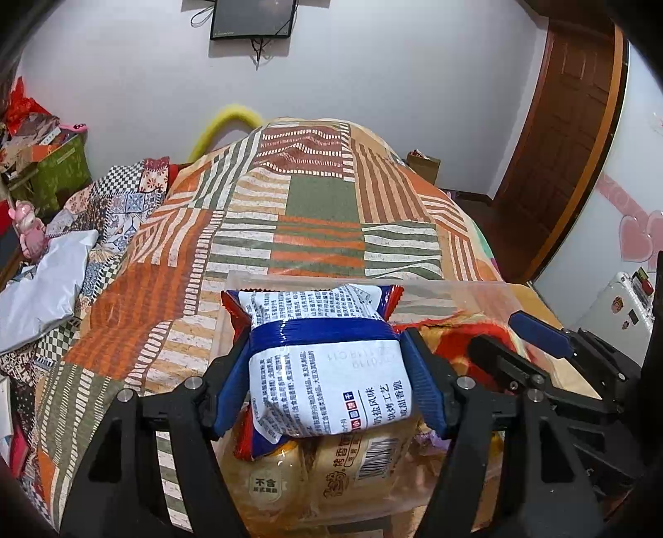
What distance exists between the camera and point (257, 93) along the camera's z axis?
3.522ft

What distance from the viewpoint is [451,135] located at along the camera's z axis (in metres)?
1.515

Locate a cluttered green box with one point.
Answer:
(62, 166)

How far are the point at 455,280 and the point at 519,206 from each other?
199.1cm

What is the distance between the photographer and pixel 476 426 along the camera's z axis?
2.04 inches

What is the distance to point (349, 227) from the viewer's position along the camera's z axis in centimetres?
35.8

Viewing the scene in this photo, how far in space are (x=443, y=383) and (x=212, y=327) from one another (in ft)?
0.694

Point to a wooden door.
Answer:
[560,145]

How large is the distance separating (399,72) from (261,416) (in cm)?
164.6

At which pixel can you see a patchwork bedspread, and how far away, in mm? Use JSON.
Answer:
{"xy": [315, 207], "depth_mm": 376}

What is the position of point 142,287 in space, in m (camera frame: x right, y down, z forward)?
(-0.232, 0.025, 0.248)

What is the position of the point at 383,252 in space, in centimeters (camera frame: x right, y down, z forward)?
(6.7, -1.9, 33.1)

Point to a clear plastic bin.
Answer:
(456, 290)

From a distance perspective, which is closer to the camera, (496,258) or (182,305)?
(182,305)

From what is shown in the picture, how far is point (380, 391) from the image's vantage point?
0.292 feet

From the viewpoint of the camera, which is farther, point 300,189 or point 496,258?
point 496,258

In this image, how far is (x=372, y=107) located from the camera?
50.51 inches

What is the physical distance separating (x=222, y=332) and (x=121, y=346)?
0.111 metres

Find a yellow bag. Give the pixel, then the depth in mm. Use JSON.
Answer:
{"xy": [344, 472], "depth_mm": 95}

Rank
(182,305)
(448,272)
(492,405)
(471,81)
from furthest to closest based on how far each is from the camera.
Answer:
(471,81), (448,272), (182,305), (492,405)

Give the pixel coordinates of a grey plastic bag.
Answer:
(46, 286)

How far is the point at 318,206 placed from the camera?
37.7cm

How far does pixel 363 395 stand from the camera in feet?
0.284
